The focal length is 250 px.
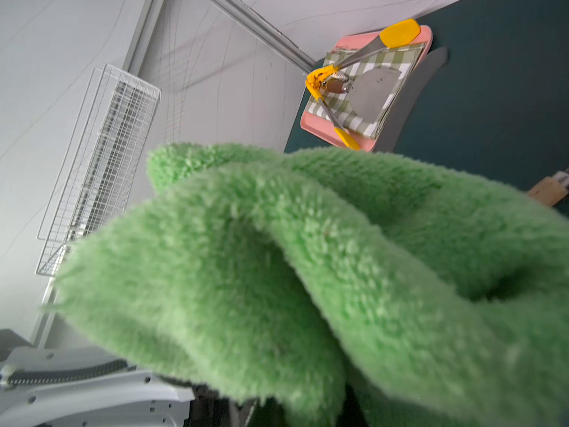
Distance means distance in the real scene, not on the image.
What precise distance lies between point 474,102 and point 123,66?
657 mm

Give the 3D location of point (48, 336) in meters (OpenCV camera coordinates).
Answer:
(-0.539, 0.262, 0.611)

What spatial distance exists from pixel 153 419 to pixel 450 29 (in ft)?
2.259

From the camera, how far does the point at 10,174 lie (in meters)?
0.525

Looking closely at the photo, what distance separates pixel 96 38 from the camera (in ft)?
1.756

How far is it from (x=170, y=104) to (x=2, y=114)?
11.55 inches

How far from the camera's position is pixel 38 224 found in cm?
55.5

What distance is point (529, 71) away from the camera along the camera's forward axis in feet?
0.881

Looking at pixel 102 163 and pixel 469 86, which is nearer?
pixel 469 86

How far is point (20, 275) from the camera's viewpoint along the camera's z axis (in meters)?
0.565

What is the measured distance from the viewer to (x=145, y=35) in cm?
56.2

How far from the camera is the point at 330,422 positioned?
0.198 ft

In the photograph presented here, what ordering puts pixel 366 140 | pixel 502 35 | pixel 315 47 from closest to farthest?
1. pixel 502 35
2. pixel 366 140
3. pixel 315 47

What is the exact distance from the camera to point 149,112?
59.5 centimetres

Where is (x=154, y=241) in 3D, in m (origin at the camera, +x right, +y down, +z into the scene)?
(-0.027, 0.005, 0.055)

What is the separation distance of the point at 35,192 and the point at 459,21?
827 mm

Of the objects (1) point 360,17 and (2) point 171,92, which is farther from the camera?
(2) point 171,92

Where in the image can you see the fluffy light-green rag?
[323, 263]
